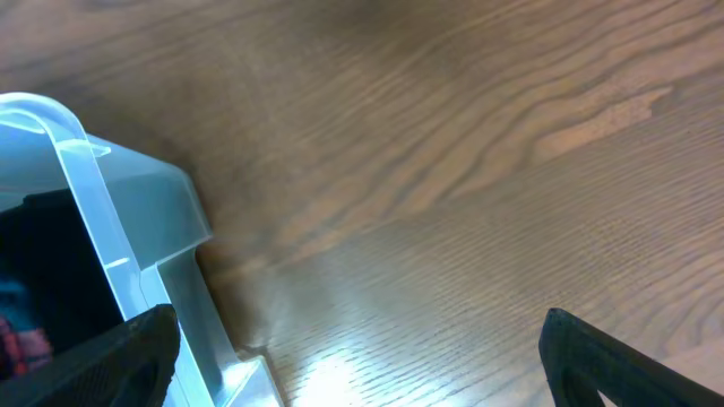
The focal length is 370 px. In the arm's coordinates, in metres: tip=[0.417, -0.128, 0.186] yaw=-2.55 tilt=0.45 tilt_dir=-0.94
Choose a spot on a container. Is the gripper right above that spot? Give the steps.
Container: at (134, 193)
Spot straight below the gripper: (364, 252)
Offset right in the picture ~ -0.118 m
Offset up in the picture ~ 0.040 m
Picture right, in the arm's axes = (cos(yaw), sin(yaw)) = (cos(-2.55), sin(-2.55)) = (-0.830, -0.558)
Picture up, in the arm's axes = (-sin(yaw), cos(yaw)) = (0.558, -0.830)
Move = offset right * picture right + offset up * picture up = -0.118 * (-0.830, -0.558) + 0.040 * (0.558, -0.830) = (0.120, 0.033) m
Goal = tip + move = (0.417, -0.128) + (0.120, 0.033) = (0.537, -0.095) m
Distance to move = sqrt(0.120**2 + 0.033**2) = 0.124 m
Lined up (within 0.02 m)? 0.124 >= 0.02, so no
